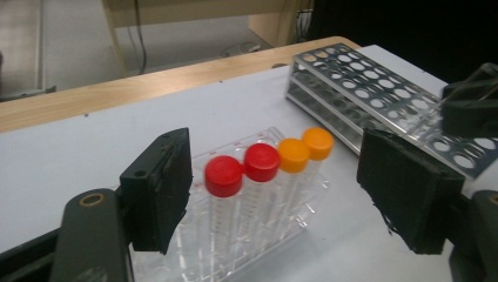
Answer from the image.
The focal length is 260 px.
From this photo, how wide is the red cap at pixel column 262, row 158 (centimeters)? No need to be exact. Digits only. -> 2
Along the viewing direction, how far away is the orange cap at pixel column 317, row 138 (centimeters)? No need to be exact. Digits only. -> 16
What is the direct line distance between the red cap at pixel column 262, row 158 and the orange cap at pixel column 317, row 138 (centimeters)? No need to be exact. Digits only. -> 4
